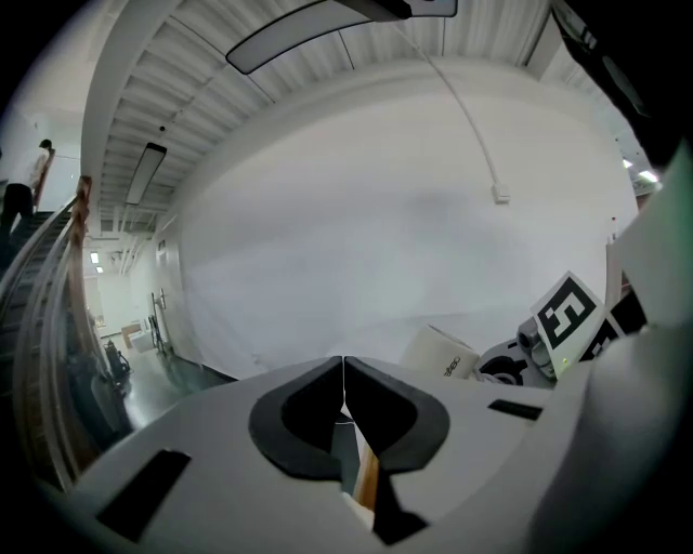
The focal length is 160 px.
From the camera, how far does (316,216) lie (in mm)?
895

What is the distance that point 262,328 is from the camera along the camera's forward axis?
3.666 ft

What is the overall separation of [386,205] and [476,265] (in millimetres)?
540

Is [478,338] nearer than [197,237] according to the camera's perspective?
Yes

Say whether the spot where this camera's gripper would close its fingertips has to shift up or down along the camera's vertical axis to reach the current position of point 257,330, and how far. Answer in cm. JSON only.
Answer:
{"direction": "down", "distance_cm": 35.7}

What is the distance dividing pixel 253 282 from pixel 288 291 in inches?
12.51

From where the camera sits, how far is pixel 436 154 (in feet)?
2.152

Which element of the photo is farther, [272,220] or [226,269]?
[226,269]

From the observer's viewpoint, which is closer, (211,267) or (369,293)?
(369,293)

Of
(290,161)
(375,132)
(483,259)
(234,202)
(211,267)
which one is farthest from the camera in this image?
(211,267)

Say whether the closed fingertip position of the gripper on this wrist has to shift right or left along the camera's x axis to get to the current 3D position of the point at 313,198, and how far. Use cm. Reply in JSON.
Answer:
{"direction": "left", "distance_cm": 19.0}

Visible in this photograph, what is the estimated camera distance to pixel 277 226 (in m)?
0.983

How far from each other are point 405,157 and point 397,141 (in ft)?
0.373

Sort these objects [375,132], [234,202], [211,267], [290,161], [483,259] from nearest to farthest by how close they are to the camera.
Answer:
[483,259] → [375,132] → [290,161] → [234,202] → [211,267]

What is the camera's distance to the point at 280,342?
3.520ft

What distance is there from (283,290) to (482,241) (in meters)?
1.153

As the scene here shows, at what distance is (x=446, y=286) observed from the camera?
2.361 feet

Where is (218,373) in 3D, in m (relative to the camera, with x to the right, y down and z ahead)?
(-1.490, 1.139, 1.474)

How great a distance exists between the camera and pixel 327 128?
814 millimetres

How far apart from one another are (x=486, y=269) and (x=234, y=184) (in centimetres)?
181.0

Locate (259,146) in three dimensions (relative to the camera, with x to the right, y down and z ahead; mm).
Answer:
(-665, -1022, 985)

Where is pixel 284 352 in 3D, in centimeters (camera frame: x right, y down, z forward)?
(-43.4, 53.8, 107.5)

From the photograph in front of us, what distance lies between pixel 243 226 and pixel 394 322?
122.8cm

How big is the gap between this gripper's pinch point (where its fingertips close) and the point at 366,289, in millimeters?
746

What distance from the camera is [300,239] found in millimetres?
940

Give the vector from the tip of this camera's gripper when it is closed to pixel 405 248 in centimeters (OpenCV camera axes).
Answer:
(28.9, -19.6, 65.6)

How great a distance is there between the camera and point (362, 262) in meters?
0.841
